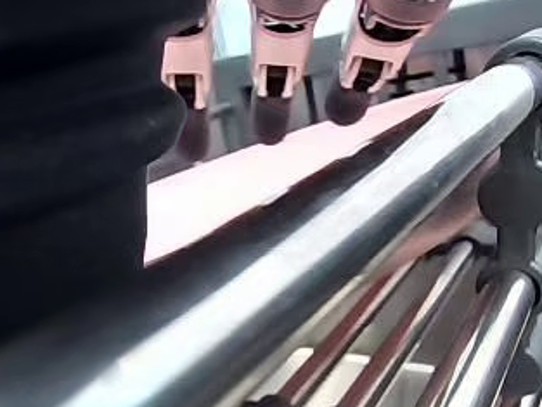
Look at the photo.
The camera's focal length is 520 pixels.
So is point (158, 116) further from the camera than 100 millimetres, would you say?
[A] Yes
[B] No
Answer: [B]
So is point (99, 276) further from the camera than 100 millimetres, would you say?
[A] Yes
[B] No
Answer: [B]
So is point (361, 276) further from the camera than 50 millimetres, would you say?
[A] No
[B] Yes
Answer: [B]
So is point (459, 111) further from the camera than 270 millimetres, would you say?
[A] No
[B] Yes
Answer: [A]
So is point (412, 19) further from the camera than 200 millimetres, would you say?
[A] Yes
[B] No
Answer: [B]
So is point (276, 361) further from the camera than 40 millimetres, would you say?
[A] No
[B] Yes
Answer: [B]
